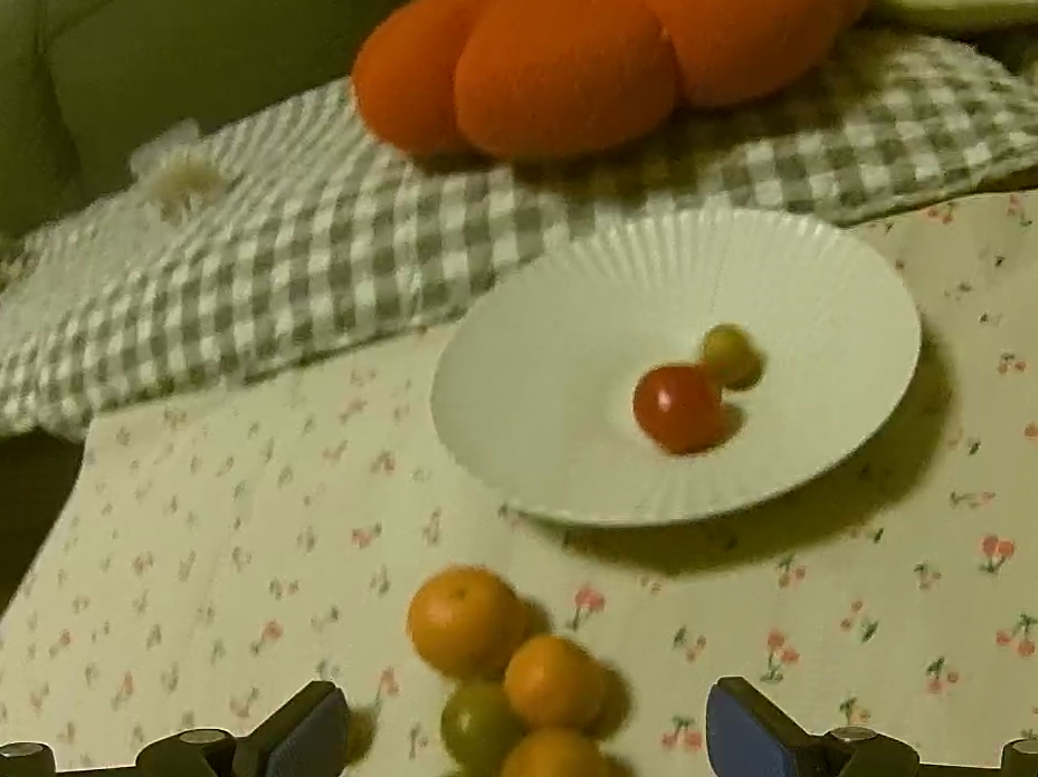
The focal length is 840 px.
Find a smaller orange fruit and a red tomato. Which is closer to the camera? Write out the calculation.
Smaller orange fruit: at (555, 679), depth: about 25.5 cm
Red tomato: at (679, 406), depth: about 31.9 cm
Comparison: 25.5 < 31.9
Closer: smaller orange fruit
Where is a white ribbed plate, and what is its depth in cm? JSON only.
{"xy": [536, 376], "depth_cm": 37.7}
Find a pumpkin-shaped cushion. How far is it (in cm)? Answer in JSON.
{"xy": [568, 59], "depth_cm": 39.5}
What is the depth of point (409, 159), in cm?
52.9
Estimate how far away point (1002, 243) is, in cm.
35.2
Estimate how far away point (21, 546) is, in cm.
71.3
